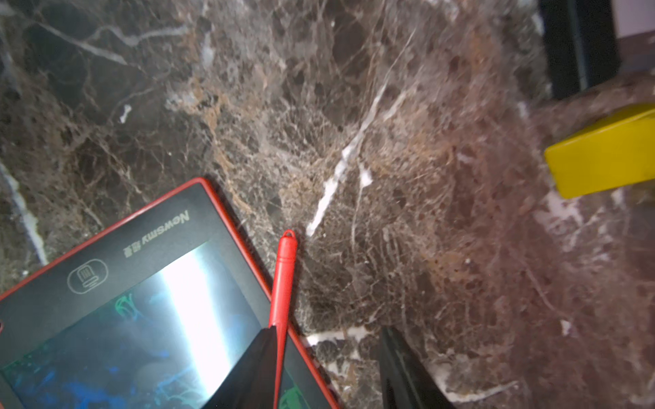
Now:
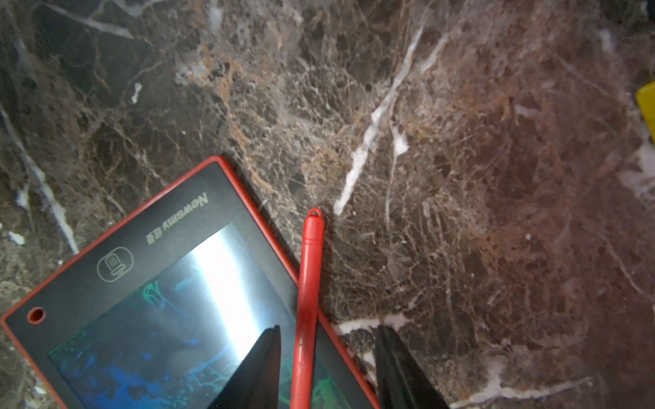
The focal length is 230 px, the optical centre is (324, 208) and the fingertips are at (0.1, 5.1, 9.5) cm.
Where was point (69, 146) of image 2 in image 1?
[49, 158]
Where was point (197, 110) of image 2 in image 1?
[184, 134]
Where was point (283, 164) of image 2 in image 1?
[262, 188]
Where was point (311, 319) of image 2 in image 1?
[282, 331]
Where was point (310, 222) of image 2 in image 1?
[285, 242]
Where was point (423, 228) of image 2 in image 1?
[383, 250]
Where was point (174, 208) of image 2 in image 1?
[155, 223]
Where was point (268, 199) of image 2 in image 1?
[247, 219]
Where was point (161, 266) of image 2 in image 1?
[136, 279]
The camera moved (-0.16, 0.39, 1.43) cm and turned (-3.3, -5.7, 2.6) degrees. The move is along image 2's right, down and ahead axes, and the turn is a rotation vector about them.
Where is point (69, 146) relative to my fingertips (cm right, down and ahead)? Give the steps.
Same point in image 1: (49, 158)
Lens distortion: small
With the camera's turn undone = (49, 158) rotated by (3.3, 5.7, -2.6) degrees = (94, 161)
Parallax in x = 94 - 69 = 25 px
Pixels from centre = 94 - 324 = -230 px
Depth = (focal length × move right - pixels from centre × move ahead) / parallax = (230 × (-0.16) - (-230) × 1.43) / 25 = (-36.8 - (-328.9)) / 25 = 292.1 / 25 = 11.7 cm
Right of the camera ≈ -13.0 cm
Down from the camera ≈ -3.0 cm
From the fingertips = (right, down, depth) - fingertips = (-13.0, -3.0, 11.7) - (0.1, 5.1, 9.5) = (-13.1, -8.1, 2.2) cm
Is that point where the fingertips would close? no
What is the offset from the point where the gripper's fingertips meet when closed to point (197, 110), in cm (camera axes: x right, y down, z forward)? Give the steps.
Same point in image 1: (184, 134)
Lens distortion: small
With the camera's turn undone = (184, 134) rotated by (3.3, 5.7, -2.6) degrees = (208, 129)
Parallax in y = 129 - 110 = 19 px
Pixels from centre = 129 - 208 = -79 px
Depth = (focal length × move down - pixels from centre × move ahead) / parallax = (230 × 0.39 - (-79) × 1.43) / 19 = (89.7 - (-112.97)) / 19 = 202.67 / 19 = 10.7 cm
Right of the camera ≈ -5.9 cm
Down from the camera ≈ -4.3 cm
From the fingertips = (right, down, depth) - fingertips = (-5.9, -4.3, 10.7) - (0.1, 5.1, 9.5) = (-6.0, -9.4, 1.2) cm
Is that point where the fingertips would close? no
